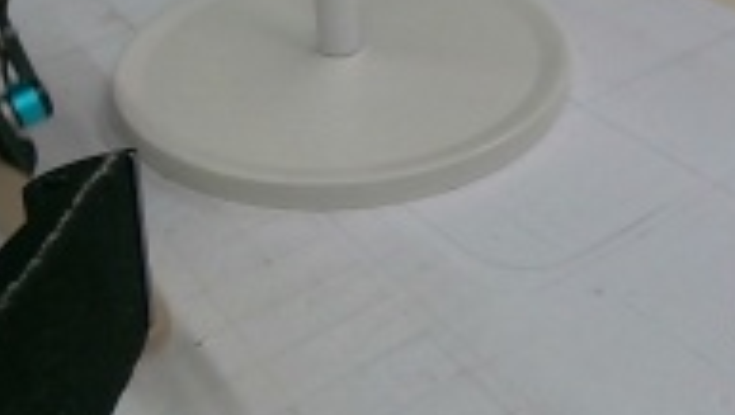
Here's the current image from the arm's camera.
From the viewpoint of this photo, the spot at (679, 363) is 9.7 inches away.
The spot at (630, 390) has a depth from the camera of 9.4 inches.
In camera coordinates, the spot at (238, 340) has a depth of 10.3 inches.
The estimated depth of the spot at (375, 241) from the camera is 11.6 inches.
